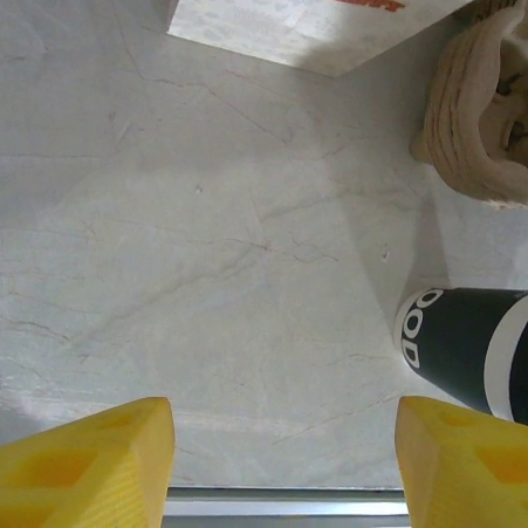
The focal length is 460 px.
In this shot, the vertical image direction of the coffee cup at (474, 345) with respect to the pulp cup carrier at (521, 107) is down.
To come in line with the gripper, the pulp cup carrier at (521, 107) has to travel across the image to the left.
To be horizontally centred in the photo, the coffee cup at (474, 345) would need to move left.
